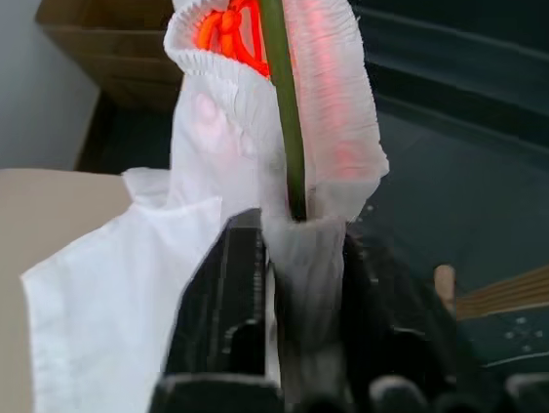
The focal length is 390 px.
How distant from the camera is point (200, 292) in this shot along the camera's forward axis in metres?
0.060

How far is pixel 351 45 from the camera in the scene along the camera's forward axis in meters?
0.091

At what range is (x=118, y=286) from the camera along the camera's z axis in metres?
0.308

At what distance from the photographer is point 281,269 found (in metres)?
0.066

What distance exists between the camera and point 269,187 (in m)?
0.072

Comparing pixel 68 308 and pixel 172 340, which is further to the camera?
pixel 68 308

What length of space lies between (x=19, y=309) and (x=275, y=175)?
33.7 cm

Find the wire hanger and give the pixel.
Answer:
(279, 84)

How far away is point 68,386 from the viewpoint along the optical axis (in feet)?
0.944

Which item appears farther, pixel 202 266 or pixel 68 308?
pixel 68 308

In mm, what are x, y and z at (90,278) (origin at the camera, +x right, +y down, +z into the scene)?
(-153, 59, 314)

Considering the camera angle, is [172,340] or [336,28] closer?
[172,340]

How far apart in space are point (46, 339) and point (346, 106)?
0.321m

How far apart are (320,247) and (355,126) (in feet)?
0.108

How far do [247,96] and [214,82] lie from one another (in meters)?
0.024

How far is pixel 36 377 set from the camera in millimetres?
294

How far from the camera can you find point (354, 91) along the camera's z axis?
8.8 centimetres

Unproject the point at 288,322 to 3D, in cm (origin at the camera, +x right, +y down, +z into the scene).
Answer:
(0.2, 2.0, 6.7)
